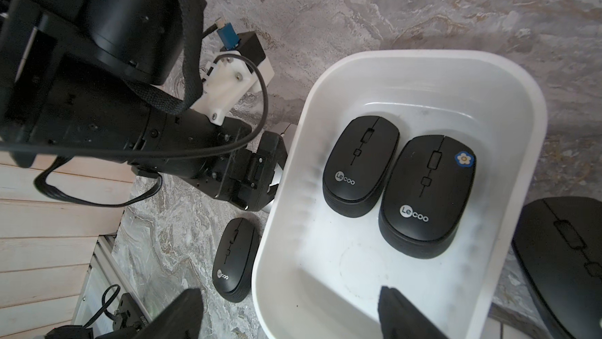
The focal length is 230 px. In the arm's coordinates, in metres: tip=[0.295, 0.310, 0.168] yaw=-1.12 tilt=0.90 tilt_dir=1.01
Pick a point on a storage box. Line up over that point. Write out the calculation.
Storage box: pixel (530, 108)
Spot straight below the gripper: (382, 263)
Error right in the picture ≈ 0.107 m
Error up in the picture ≈ 0.093 m
Picture right, in the arm's axes = (cos(yaw), sin(yaw)) = (cos(-1.12), sin(-1.12)) = (0.436, -0.900)
Picture up, in the arm's axes = (-sin(yaw), cos(yaw)) = (0.900, 0.436)
Move = error right * picture right + error up * picture up = 0.107 * (0.436, -0.900) + 0.093 * (0.900, 0.436) = (0.130, -0.056) m
New position = tip + move = (0.295, 0.310) + (0.130, -0.056) = (0.425, 0.254) m
Distance to move = sqrt(0.130^2 + (-0.056)^2) = 0.142 m
Lined up already (within 0.02 m)? 0.142 >= 0.02, so no
